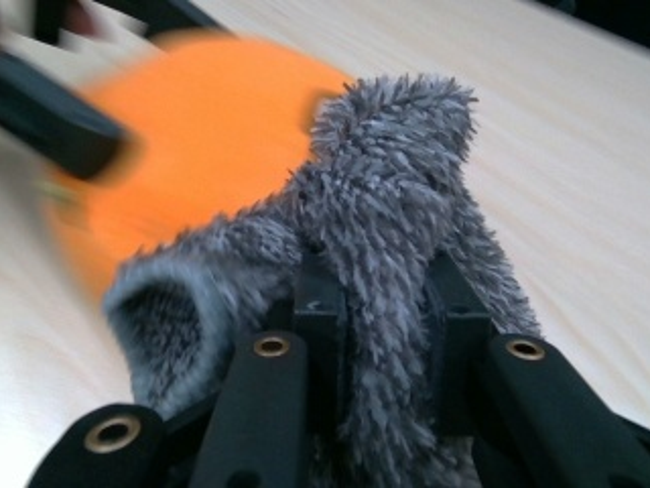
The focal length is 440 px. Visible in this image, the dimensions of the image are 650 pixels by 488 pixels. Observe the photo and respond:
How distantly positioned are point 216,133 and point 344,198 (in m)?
0.048

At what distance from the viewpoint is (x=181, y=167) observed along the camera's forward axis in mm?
105

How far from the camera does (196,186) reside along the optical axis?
0.102 metres

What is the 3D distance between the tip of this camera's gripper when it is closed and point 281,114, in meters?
0.045

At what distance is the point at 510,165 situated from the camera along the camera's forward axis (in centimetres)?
27.8

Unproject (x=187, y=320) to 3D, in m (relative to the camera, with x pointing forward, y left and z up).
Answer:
(0.086, 0.026, -0.015)

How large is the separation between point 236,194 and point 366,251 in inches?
1.54

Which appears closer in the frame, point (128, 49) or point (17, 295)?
point (17, 295)

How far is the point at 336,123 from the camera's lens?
8.8 centimetres

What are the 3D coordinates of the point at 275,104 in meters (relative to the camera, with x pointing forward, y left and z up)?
(0.116, 0.013, 0.036)

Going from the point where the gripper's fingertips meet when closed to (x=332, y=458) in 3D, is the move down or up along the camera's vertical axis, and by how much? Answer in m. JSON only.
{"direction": "down", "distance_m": 0.029}

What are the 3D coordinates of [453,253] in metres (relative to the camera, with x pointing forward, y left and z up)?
(0.093, -0.027, -0.002)

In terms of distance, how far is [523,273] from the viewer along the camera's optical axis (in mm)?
221

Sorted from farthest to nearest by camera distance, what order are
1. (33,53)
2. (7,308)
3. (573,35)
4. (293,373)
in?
(573,35) → (33,53) → (7,308) → (293,373)

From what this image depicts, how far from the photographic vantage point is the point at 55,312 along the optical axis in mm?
181

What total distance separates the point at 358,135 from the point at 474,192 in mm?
191

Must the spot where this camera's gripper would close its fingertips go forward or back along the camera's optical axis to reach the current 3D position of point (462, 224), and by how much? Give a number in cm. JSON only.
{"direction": "back", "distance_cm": 1.8}

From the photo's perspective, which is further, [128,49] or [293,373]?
[128,49]

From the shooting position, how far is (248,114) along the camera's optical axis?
11.3cm

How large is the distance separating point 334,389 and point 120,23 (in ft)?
1.220

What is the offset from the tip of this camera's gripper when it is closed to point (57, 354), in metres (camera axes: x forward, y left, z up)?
(0.057, 0.112, -0.036)

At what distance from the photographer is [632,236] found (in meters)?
0.248

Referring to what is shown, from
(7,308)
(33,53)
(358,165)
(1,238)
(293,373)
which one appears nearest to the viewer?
(293,373)

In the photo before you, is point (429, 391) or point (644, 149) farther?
point (644, 149)

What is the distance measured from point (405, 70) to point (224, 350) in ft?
1.036

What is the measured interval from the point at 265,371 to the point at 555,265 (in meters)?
0.209

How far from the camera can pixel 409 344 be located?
0.073 meters
